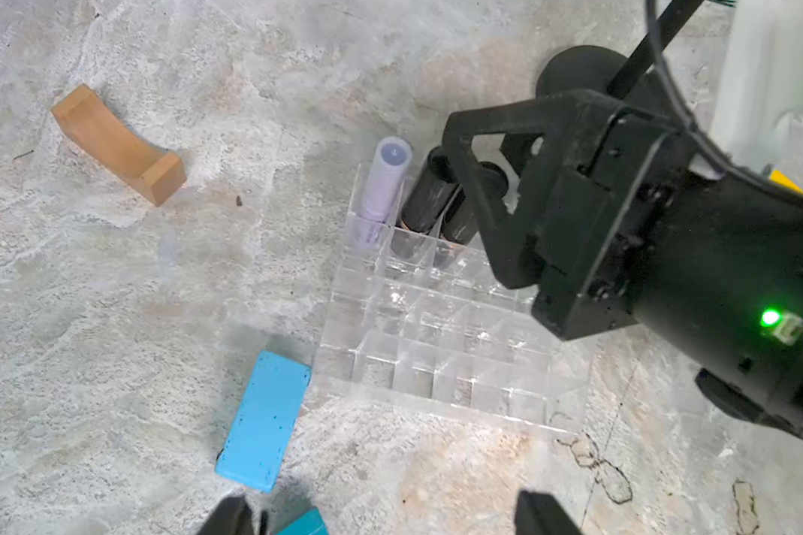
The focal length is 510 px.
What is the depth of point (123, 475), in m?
0.249
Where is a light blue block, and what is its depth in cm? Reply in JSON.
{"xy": [265, 419], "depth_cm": 24.4}
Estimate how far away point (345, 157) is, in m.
0.351
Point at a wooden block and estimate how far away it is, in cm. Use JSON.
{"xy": [122, 145], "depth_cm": 30.5}
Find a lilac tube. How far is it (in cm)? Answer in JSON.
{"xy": [380, 185], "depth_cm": 24.3}
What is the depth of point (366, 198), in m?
0.257
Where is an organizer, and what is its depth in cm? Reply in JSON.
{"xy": [444, 336], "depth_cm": 30.9}
